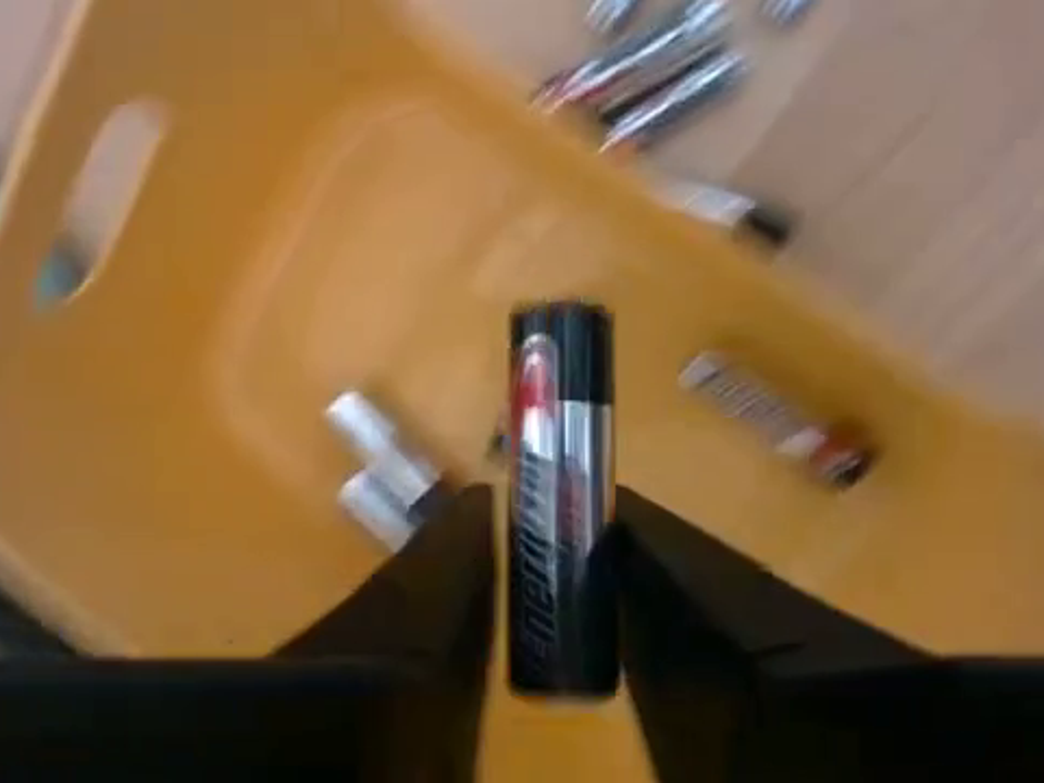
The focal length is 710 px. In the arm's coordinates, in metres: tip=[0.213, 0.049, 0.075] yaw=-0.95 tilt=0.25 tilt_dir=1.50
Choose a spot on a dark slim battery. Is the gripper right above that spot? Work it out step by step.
Dark slim battery: pixel (566, 664)
Spot straight below the gripper: (547, 522)
Offset right in the image: about 0.005 m
Offset up in the image: about -0.008 m
Image right, in the arm's axes = (cos(yaw), sin(yaw)) = (cos(-0.95), sin(-0.95)) = (0.582, -0.813)
Image up, in the arm's axes = (-sin(yaw), cos(yaw)) = (0.813, 0.582)
Move = offset right * image right + offset up * image up = 0.005 * (0.582, -0.813) + (-0.008) * (0.813, 0.582) = (-0.004, -0.009) m
New position = tip + move = (0.213, 0.049) + (-0.004, -0.009) = (0.209, 0.040) m
Distance to move = sqrt((-0.004)^2 + (-0.009)^2) = 0.010 m
Lined up (within 0.02 m)? 0.010 < 0.02, so yes
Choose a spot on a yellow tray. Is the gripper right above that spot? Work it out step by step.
Yellow tray: pixel (368, 205)
Spot straight below the gripper: (547, 522)
Offset right in the image: about -0.061 m
Offset up in the image: about 0.056 m
Image right, in the arm's axes = (cos(yaw), sin(yaw)) = (cos(-0.95), sin(-0.95)) = (0.582, -0.813)
Image up, in the arm's axes = (-sin(yaw), cos(yaw)) = (0.813, 0.582)
Move = offset right * image right + offset up * image up = -0.061 * (0.582, -0.813) + 0.056 * (0.813, 0.582) = (0.010, 0.082) m
New position = tip + move = (0.213, 0.049) + (0.010, 0.082) = (0.223, 0.131) m
Distance to move = sqrt(0.010^2 + 0.082^2) = 0.083 m
Lined up (within 0.02 m)? 0.083 >= 0.02, so no
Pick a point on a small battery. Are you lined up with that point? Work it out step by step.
Small battery: pixel (827, 446)
Spot straight below the gripper: (547, 522)
Offset right in the image: about 0.064 m
Offset up in the image: about -0.008 m (measured parallel to the ground, though from here the point appears above the landing spot)
Image right, in the arm's axes = (cos(yaw), sin(yaw)) = (cos(-0.95), sin(-0.95)) = (0.582, -0.813)
Image up, in the arm's axes = (-sin(yaw), cos(yaw)) = (0.813, 0.582)
Move = offset right * image right + offset up * image up = 0.064 * (0.582, -0.813) + (-0.008) * (0.813, 0.582) = (0.031, -0.057) m
New position = tip + move = (0.213, 0.049) + (0.031, -0.057) = (0.244, -0.008) m
Distance to move = sqrt(0.031^2 + (-0.057)^2) = 0.065 m
Lined up (within 0.02 m)? 0.065 >= 0.02, so no
